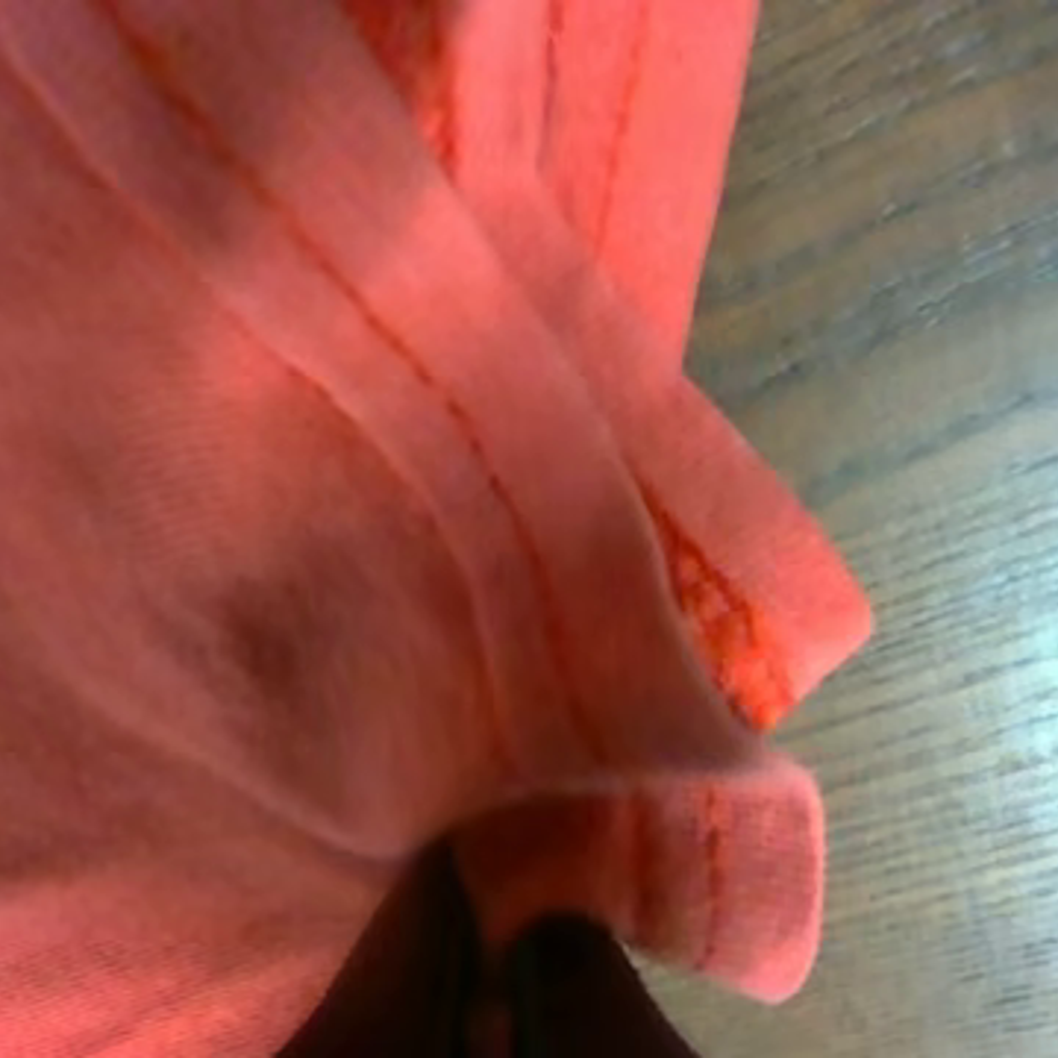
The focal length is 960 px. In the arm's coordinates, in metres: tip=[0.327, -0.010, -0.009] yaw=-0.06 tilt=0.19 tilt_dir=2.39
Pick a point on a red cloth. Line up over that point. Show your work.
Red cloth: at (183, 542)
Going straight down, the gripper lands at: (483, 875)
Offset right in the picture ~ -0.028 m
Offset up in the picture ~ 0.033 m
Picture right, in the arm's axes = (cos(yaw), sin(yaw)) = (cos(-0.06), sin(-0.06)) = (0.998, -0.060)
Picture up, in the arm's axes = (-sin(yaw), cos(yaw)) = (0.060, 0.998)
Move = offset right * picture right + offset up * picture up = -0.028 * (0.998, -0.060) + 0.033 * (0.060, 0.998) = (-0.026, 0.035) m
Goal = tip + move = (0.327, -0.010) + (-0.026, 0.035) = (0.301, 0.025) m
Length of the move = sqrt((-0.026)**2 + 0.035**2) = 0.044 m
Lined up before the move (within 0.02 m)? 0.044 >= 0.02, so no
